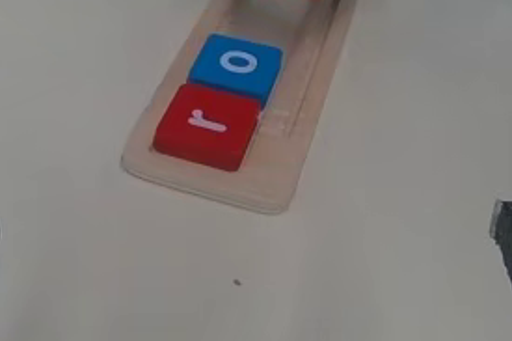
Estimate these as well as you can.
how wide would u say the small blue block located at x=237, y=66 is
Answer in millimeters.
31 millimeters
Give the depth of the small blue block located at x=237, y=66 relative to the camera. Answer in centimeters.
27.8 centimeters
